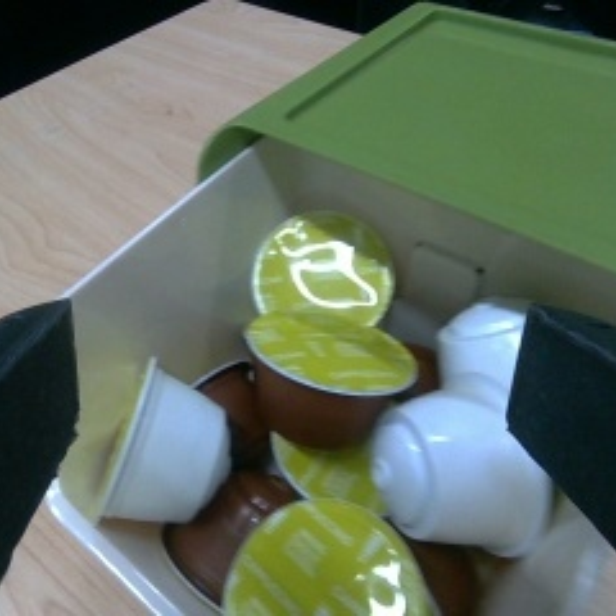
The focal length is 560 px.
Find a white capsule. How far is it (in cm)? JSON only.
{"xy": [173, 450], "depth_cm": 15.7}
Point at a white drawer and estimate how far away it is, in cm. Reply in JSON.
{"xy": [137, 291], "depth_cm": 17.6}
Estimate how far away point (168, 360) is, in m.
0.21
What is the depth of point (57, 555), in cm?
21.8
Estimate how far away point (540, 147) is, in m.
0.17
